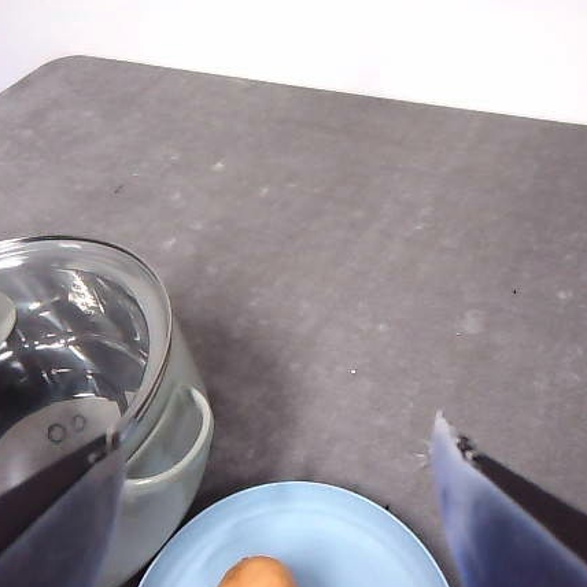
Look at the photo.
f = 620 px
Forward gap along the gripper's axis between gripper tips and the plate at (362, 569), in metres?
0.201 metres
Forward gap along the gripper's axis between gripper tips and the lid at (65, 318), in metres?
0.336 metres
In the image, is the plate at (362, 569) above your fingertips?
no
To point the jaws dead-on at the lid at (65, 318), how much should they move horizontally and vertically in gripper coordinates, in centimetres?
16.7 centimetres to the left and 9.5 centimetres down
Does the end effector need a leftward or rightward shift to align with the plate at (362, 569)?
right
